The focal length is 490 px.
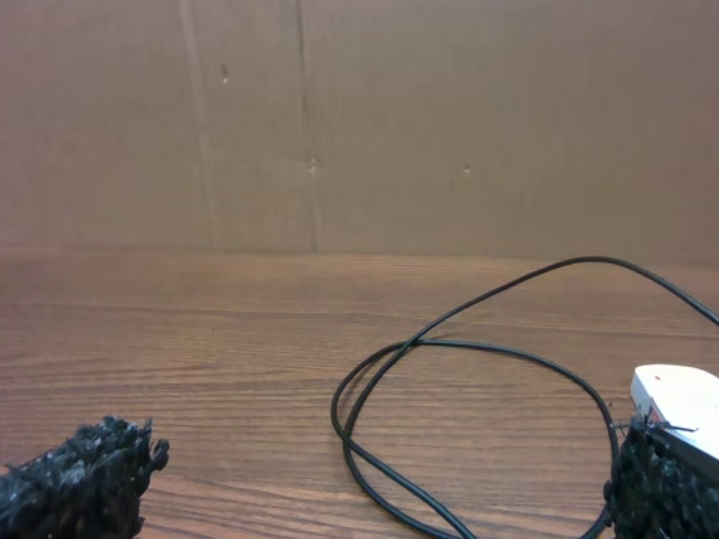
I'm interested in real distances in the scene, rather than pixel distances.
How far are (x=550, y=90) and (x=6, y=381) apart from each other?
0.608 metres

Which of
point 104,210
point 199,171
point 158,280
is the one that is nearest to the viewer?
point 158,280

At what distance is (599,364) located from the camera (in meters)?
0.411

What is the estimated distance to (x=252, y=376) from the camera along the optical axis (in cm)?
42.4

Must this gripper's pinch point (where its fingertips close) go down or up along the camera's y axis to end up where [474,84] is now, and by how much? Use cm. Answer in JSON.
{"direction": "up", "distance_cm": 24.5}

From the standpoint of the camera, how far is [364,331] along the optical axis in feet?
1.571

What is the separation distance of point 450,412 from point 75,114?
606mm

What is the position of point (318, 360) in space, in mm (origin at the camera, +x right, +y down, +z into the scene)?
(-36, 82, 441)

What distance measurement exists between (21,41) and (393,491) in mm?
686

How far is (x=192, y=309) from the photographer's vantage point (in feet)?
1.765

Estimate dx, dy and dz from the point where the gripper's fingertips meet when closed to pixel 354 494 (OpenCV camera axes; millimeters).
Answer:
(-8, 109, 214)

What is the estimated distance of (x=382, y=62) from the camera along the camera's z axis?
1.818 ft

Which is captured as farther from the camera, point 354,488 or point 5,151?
point 5,151

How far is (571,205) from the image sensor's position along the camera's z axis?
580mm

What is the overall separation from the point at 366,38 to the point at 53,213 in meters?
0.510

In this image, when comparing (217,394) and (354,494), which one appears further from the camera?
(217,394)

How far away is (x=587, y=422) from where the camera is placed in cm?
35.0

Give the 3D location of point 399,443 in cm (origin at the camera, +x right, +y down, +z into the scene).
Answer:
(2.9, 12.4, 34.5)

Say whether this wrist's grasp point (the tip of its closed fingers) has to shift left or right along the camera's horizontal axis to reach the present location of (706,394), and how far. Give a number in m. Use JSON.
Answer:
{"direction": "right", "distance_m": 0.210}

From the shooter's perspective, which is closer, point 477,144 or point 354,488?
point 354,488

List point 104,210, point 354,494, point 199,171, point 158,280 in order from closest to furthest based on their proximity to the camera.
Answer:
point 354,494 < point 158,280 < point 199,171 < point 104,210

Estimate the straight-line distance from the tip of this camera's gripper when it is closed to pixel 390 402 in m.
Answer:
0.300

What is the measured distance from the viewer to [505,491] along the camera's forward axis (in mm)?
303

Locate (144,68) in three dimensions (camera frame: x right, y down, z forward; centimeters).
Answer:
(-26.2, -24.7, 60.7)

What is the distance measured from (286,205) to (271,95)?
13.9cm

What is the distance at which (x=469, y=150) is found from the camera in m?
0.576

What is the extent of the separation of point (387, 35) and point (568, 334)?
0.377 metres
